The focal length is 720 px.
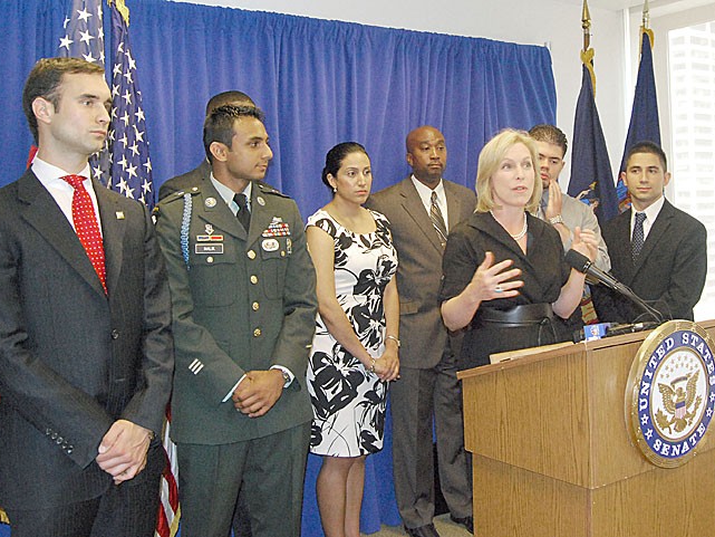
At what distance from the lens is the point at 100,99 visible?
2.08 m

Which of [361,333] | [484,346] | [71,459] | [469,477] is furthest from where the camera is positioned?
[469,477]

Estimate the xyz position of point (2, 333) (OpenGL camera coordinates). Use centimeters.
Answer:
(-89, -16, -181)

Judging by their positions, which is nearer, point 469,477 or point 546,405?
point 546,405

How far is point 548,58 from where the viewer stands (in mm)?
4512

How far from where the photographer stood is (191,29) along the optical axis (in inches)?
131

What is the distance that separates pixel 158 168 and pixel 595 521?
2298mm

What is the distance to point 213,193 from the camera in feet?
8.23

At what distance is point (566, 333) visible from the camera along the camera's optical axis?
2.61 m

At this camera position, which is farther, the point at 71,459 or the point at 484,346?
the point at 484,346

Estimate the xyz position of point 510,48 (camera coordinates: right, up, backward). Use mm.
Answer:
(927, 1333, -4362)

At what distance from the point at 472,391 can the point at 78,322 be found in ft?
3.97

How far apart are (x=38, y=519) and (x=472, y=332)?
1529 mm

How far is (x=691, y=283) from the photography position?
326 cm

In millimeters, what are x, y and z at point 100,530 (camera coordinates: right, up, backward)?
(-710, -726, -2001)

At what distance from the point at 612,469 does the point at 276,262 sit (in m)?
1.26

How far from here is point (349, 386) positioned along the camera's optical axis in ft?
10.1

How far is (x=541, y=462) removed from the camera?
207 cm

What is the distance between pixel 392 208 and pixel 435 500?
1525 mm

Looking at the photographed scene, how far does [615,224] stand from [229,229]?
208 centimetres

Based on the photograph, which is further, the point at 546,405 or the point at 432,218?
the point at 432,218

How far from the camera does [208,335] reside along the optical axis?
7.71 ft

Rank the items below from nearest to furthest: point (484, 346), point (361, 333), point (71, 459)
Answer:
1. point (71, 459)
2. point (484, 346)
3. point (361, 333)
